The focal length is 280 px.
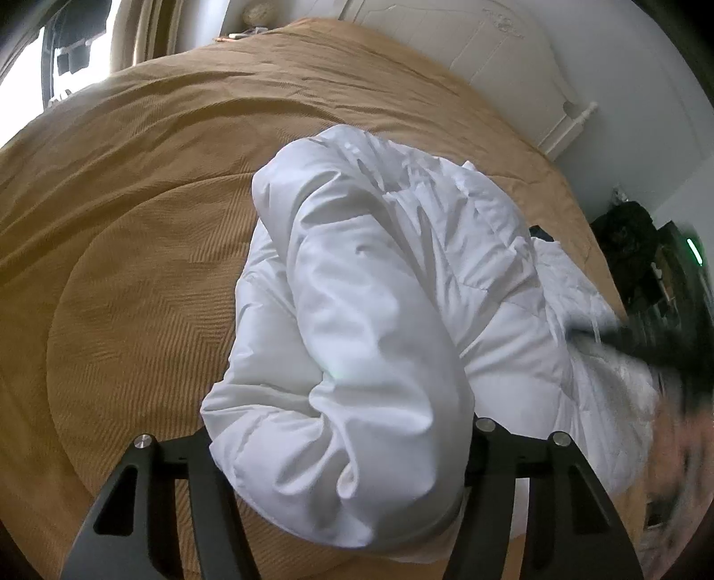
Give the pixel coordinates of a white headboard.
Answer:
(513,63)

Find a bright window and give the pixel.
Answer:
(19, 95)

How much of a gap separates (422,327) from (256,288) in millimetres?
79

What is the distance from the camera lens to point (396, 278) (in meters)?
0.095

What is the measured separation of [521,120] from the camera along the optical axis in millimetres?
1079

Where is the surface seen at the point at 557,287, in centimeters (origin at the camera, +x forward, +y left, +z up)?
(24.4, -22.6, 1.4)

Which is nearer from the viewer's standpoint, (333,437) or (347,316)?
(333,437)

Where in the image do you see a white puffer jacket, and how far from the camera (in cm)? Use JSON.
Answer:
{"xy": [379, 277], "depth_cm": 9.4}

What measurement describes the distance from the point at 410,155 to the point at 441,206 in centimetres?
9.0

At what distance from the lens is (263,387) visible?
90 millimetres

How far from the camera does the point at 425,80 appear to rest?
0.713 m

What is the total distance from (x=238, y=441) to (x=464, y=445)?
64 millimetres

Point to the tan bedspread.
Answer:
(134,232)

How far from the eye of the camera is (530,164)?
72.2 cm

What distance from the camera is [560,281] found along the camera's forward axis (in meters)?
0.252

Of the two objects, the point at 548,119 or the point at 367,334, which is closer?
the point at 367,334

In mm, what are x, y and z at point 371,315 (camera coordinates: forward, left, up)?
(83, -6, -5)

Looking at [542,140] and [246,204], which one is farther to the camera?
[542,140]

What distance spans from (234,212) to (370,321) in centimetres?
17.7

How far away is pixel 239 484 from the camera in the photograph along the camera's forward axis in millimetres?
58

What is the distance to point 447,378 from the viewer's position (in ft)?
0.245
